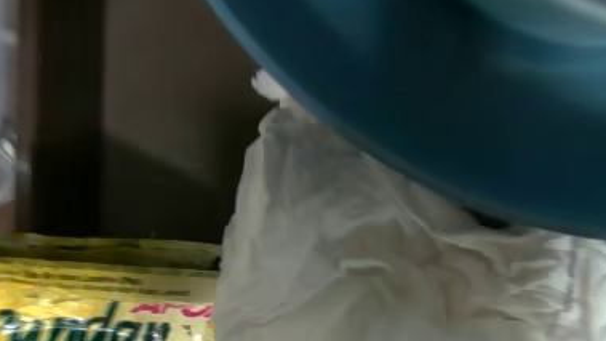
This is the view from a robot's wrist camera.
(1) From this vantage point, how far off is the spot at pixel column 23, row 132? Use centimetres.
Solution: Roughly 13.5 cm.
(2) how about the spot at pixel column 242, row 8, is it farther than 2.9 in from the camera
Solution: Yes.
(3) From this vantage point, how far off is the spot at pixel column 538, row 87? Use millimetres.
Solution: Roughly 132 mm.
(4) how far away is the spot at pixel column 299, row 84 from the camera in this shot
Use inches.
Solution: Roughly 3.6 in.
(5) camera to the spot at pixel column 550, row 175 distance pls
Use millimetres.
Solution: Roughly 104 mm.
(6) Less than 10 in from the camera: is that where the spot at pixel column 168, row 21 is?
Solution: Yes.
